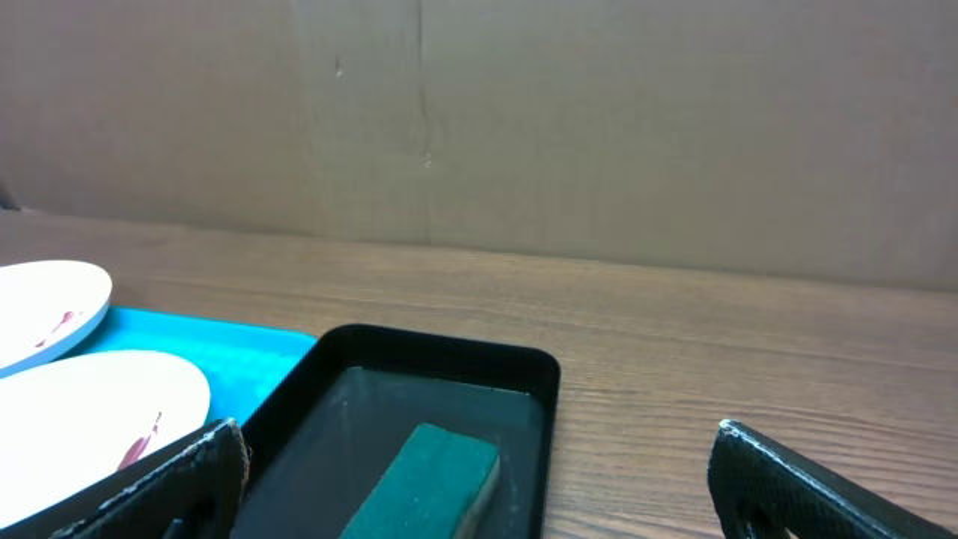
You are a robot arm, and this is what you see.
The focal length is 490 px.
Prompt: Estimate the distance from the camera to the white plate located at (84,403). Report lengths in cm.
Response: about 36.1 centimetres

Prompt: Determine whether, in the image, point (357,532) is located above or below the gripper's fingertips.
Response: below

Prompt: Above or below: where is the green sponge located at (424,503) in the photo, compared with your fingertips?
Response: below

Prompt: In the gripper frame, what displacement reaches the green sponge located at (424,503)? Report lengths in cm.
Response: 2.8 centimetres left, 15.1 centimetres down, 11.1 centimetres forward

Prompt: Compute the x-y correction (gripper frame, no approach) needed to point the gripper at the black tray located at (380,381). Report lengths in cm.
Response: 7.8 centimetres left, 17.6 centimetres down

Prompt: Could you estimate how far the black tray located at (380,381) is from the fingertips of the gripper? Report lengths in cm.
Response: about 31.5 centimetres

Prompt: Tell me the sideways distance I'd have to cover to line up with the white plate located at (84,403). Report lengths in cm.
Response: 29.4 centimetres left

